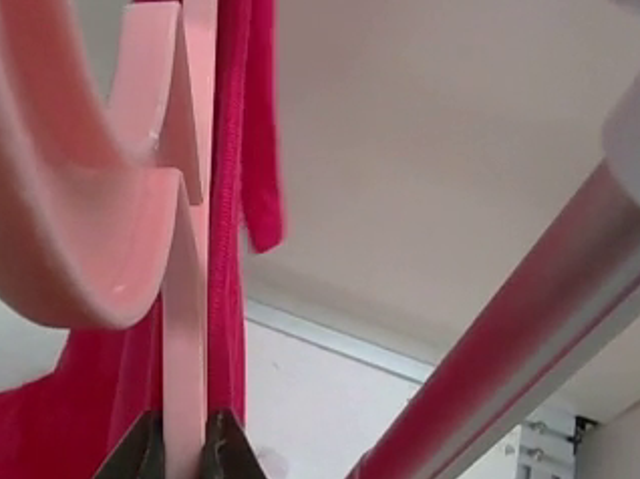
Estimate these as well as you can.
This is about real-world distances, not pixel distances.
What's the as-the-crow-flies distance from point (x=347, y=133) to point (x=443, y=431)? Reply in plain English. approx 45.6 centimeters
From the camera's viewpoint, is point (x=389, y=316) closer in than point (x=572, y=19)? No.
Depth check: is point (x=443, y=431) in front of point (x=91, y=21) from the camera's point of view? Yes.
